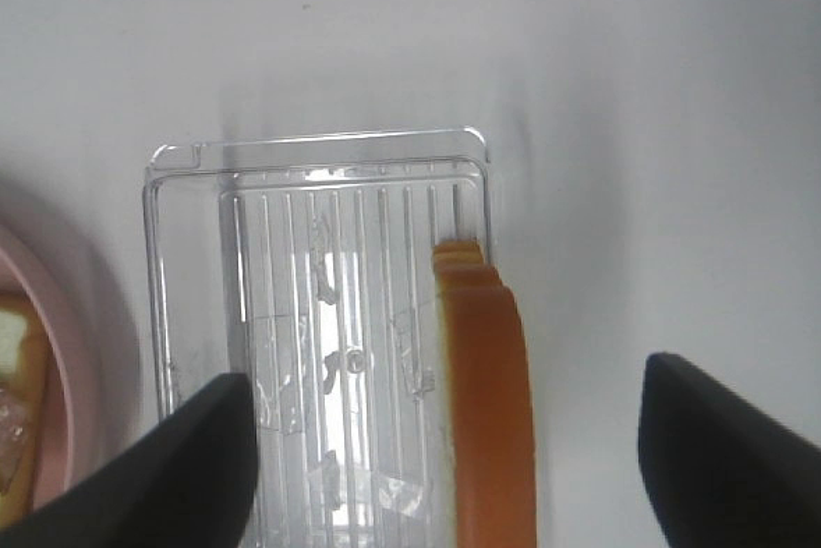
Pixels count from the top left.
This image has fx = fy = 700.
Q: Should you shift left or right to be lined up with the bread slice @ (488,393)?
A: Right.
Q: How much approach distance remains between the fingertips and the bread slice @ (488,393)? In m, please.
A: 0.044 m.
